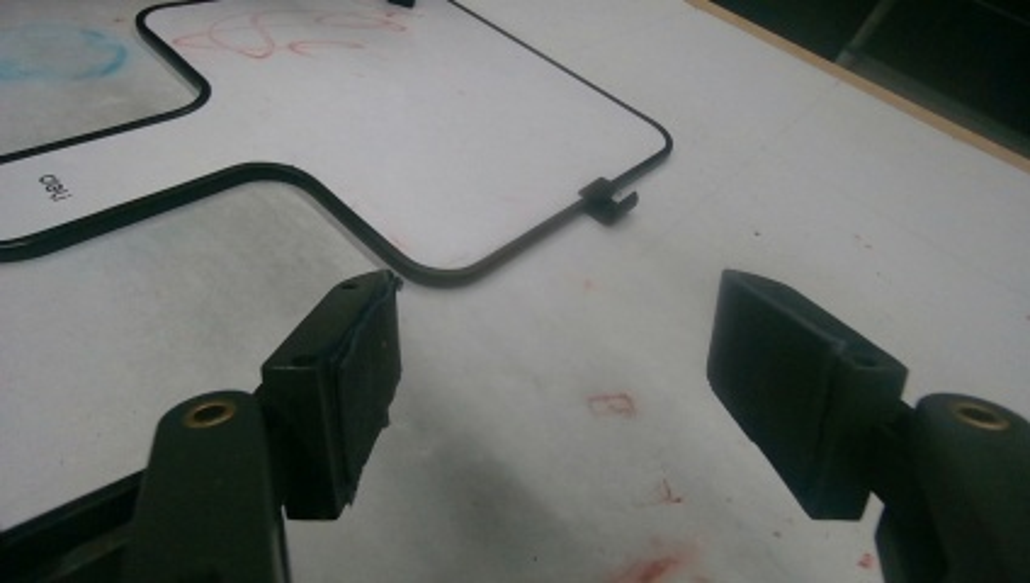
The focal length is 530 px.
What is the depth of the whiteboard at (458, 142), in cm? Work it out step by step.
True span ≈ 21.0 cm
Edge pixels: (127, 124), (665, 154)
Span in the image = sqrt((665 - 127)^2 + (154 - 124)^2) = 539 px
Depth = focal length * true span / span in the image = 530 * 21.0 / 539 = 20.6 cm
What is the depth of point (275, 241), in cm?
16.3
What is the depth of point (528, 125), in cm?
23.3
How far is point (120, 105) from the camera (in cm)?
19.1
